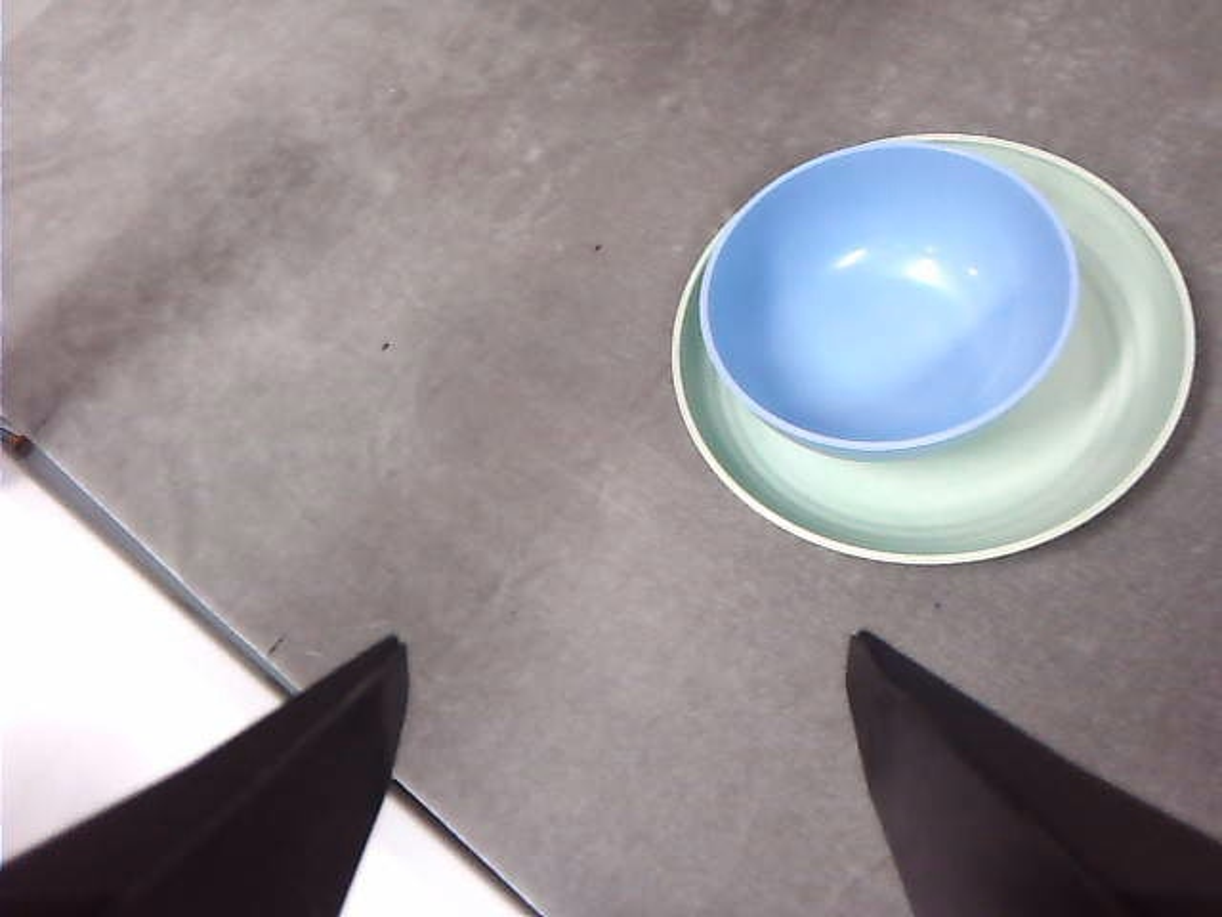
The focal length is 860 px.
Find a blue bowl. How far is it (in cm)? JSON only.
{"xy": [888, 295], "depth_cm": 38.9}
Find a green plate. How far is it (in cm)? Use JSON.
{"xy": [1007, 488], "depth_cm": 33.9}
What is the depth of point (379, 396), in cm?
43.6
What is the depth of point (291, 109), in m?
0.54
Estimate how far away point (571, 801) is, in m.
0.34
